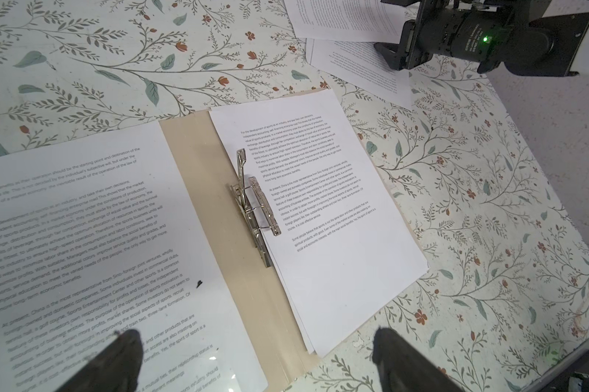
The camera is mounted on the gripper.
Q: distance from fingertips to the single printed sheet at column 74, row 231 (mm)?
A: My estimate: 230 millimeters.
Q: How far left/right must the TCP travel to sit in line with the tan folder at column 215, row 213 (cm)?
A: Around 4.9 centimeters to the left.
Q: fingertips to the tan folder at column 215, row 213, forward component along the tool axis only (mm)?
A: Close to 186 millimeters.
